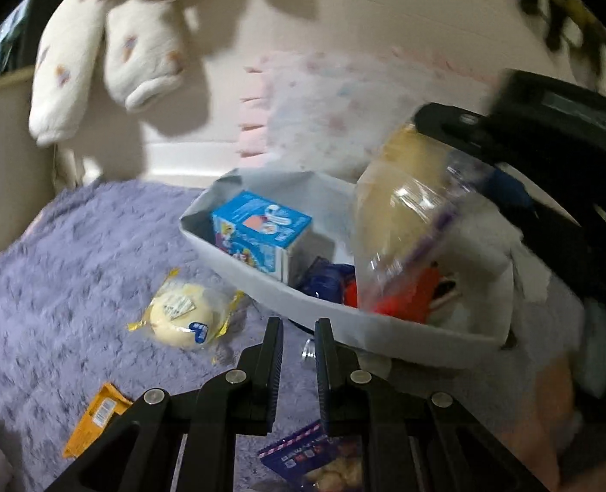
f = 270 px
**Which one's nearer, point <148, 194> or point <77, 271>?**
point <77, 271>

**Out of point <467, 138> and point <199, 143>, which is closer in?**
point <467, 138>

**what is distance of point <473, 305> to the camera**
23.7 cm

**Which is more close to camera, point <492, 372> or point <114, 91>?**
point <492, 372>

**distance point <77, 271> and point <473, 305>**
51.2 cm

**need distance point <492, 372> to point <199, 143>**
60.6 cm

